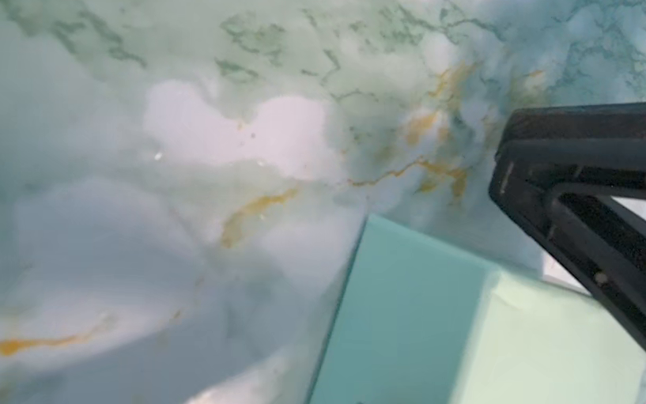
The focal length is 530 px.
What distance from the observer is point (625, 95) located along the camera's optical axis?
20.2 centimetres

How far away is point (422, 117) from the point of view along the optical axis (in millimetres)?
130

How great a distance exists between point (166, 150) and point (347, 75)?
42 millimetres

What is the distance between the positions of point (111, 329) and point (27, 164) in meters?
0.029

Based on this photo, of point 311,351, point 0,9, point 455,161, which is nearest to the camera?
point 0,9

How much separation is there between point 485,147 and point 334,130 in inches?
2.26

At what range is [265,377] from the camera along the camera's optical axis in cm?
11.4

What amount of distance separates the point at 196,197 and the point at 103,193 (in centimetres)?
1.6

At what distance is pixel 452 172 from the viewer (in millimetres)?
142

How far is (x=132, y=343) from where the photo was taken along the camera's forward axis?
0.094 m

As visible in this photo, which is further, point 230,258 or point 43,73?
point 230,258

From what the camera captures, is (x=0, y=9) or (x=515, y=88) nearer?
(x=0, y=9)

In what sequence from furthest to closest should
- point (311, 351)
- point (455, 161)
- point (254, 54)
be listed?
1. point (455, 161)
2. point (311, 351)
3. point (254, 54)

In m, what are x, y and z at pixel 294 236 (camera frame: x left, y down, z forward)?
(0.006, 0.006, 0.112)

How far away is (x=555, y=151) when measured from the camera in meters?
0.121

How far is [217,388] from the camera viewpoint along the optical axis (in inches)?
4.22

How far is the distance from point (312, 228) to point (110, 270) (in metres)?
0.042

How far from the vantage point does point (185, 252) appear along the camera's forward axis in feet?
0.317

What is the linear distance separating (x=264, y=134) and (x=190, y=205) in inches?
0.74

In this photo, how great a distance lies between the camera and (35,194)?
0.080 metres

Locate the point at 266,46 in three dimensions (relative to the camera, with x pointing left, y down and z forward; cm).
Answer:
(1.0, -2.8, 9.8)

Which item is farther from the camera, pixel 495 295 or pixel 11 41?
pixel 495 295

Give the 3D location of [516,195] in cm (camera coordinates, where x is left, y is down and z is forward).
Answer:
(-4.7, -0.2, 12.8)
